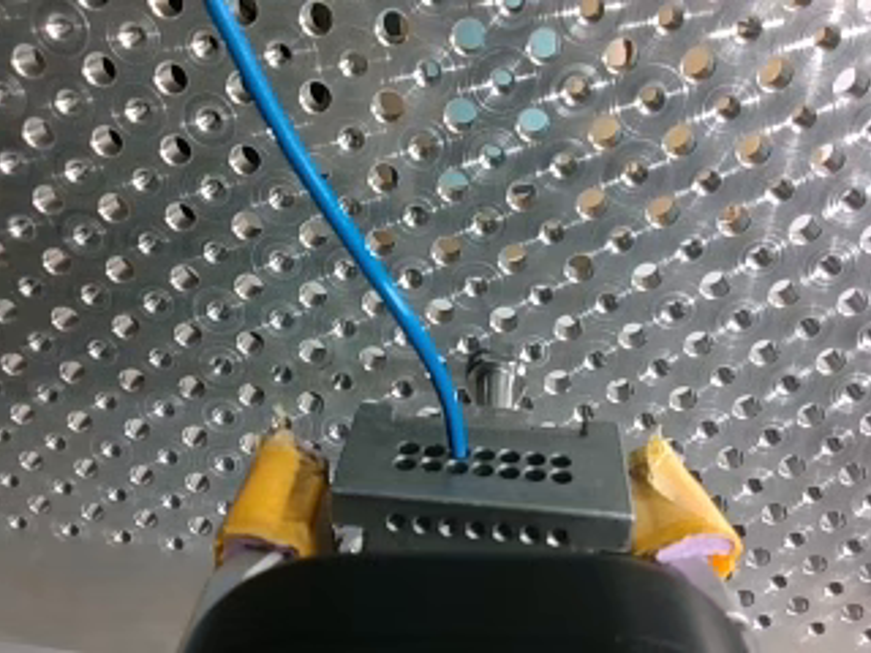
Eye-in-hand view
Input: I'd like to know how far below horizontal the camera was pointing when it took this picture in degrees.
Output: 62
